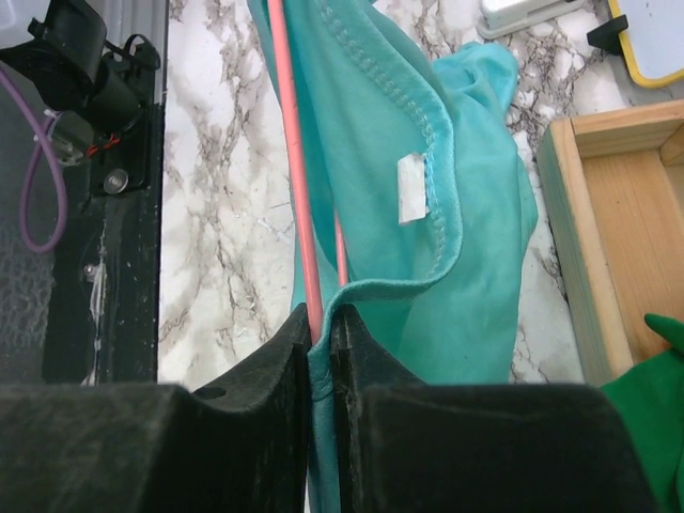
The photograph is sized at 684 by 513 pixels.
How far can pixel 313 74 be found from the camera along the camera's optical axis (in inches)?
5.53

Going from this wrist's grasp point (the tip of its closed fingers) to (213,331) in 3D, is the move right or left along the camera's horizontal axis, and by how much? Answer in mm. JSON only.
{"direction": "left", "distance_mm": 117}

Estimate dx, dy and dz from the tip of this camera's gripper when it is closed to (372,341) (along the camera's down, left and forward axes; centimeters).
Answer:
(0.2, -1.4, -4.4)

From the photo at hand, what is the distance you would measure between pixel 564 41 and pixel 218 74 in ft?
1.221

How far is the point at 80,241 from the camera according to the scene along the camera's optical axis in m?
0.457

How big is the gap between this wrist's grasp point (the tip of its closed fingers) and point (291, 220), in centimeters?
27.5

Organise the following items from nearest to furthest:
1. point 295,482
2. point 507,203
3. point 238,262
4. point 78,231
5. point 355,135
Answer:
point 295,482 → point 355,135 → point 507,203 → point 238,262 → point 78,231

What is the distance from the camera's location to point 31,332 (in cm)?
43.6

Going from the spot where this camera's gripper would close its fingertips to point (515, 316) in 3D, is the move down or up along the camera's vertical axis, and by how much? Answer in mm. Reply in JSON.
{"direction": "down", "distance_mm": 26}

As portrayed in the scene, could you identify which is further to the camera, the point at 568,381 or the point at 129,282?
the point at 129,282

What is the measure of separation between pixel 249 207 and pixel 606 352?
1.085ft

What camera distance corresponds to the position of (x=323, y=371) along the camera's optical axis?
112 mm

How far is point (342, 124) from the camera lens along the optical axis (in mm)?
148

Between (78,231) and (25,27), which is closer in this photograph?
(25,27)

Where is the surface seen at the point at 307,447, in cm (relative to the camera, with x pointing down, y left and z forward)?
(4.8, 0.9, 10.6)

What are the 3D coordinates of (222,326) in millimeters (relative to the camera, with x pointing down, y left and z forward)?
(64, 115, 398)

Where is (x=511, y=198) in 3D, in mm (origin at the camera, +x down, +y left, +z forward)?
(-46, -129, 323)

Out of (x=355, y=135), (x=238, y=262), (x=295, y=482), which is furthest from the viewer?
(x=238, y=262)

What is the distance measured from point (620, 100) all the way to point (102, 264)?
21.09 inches

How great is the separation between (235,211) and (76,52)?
19.6 cm

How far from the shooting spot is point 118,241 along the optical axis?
449mm

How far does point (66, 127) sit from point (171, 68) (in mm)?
146

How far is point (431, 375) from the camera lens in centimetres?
30.4

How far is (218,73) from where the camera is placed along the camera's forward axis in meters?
0.488

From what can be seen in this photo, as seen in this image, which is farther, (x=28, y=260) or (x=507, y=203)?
(x=28, y=260)

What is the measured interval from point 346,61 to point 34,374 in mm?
459

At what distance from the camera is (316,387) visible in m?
0.111
